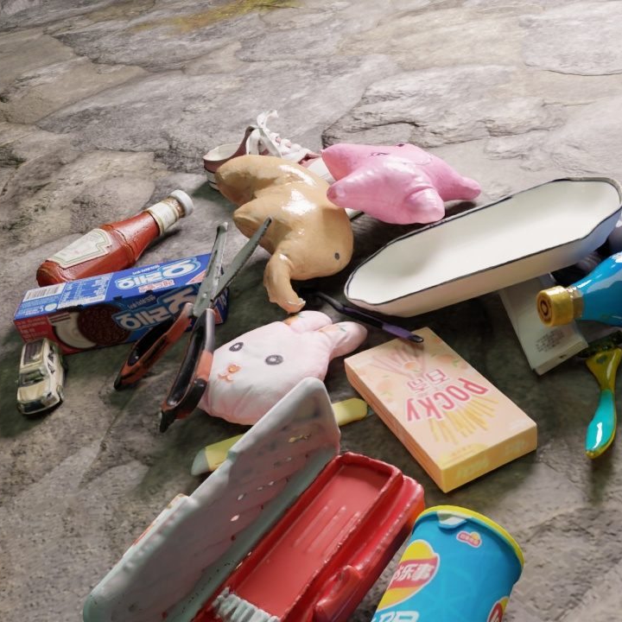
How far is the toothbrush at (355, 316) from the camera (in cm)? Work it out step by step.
Edge pixels: (301, 290), (421, 342)
True size across the view: about 12.1 cm
Size in the image = sqrt((421 - 301)^2 + (342 - 290)^2) = 131 px
Focal length: about 790 px
Distance = focal length * true size / size in the image = 790 * 12.1 / 131 = 73.0 cm
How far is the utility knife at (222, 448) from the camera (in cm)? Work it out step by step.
Edge pixels: (191, 466), (367, 404)
True size across the view: about 15.1 cm
Size in the image = sqrt((367 - 191)^2 + (466 - 404)^2) = 187 px
Distance = focal length * true size / size in the image = 790 * 15.1 / 187 = 63.8 cm
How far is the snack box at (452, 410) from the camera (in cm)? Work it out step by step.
Edge pixels: (388, 342), (497, 468)
True size across the view: about 13.3 cm
Size in the image = sqrt((497 - 388)^2 + (468 - 342)^2) = 167 px
Distance = focal length * true size / size in the image = 790 * 13.3 / 167 = 62.9 cm
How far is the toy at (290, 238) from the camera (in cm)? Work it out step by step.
Edge pixels: (232, 158), (301, 309)
True size across the view: about 17.0 cm
Size in the image = sqrt((301 - 232)^2 + (309 - 158)^2) = 166 px
Distance = focal length * true size / size in the image = 790 * 17.0 / 166 = 80.9 cm
